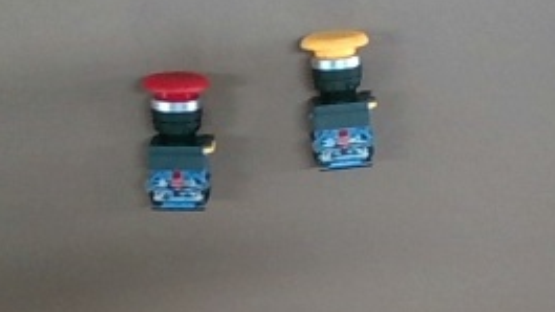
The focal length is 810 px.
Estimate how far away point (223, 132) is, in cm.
49.7
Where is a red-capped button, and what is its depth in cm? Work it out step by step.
Location: (170, 86)
Endpoints: (143, 86), (208, 86)
Span in the image = 208 − 143 = 65 px
Physical span ≈ 3.7 cm
Depth = focal length × physical span / span in the image = 810 × 3.7 / 65 = 46.1 cm
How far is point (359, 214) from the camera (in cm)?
52.1
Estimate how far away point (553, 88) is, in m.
0.503
